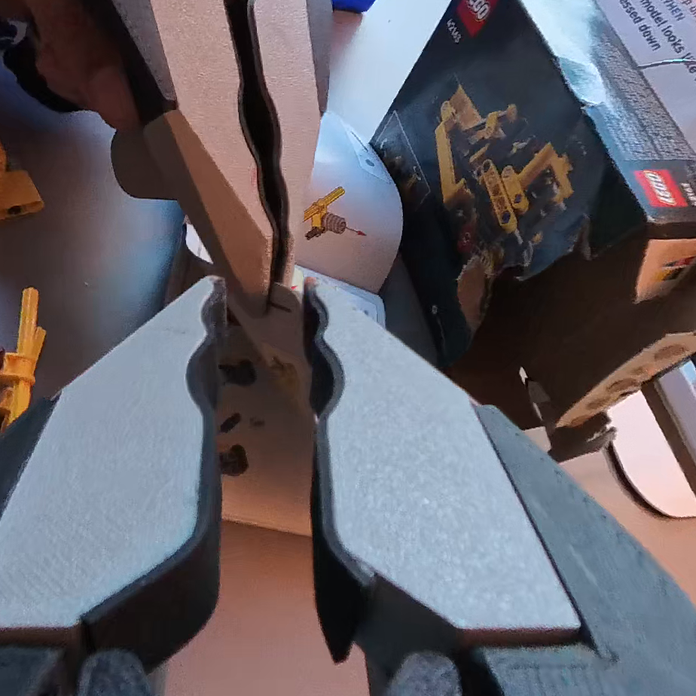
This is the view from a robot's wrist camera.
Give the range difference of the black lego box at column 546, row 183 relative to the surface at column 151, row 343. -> The black lego box at column 546, row 183 is farther by 13.5 cm.
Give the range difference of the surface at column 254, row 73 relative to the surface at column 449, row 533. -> The surface at column 254, row 73 is farther by 9.7 cm.
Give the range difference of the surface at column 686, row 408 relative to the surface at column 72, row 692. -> The surface at column 686, row 408 is farther by 19.8 cm.
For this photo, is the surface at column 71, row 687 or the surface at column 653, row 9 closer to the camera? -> The surface at column 71, row 687 is in front.
